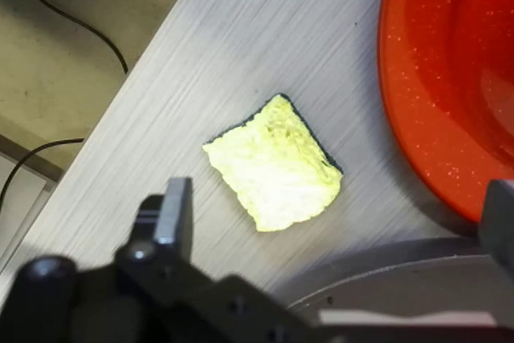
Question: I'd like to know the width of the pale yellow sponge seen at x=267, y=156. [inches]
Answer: 2.1 inches.

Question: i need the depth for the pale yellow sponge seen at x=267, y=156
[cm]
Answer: 27.7 centimetres.

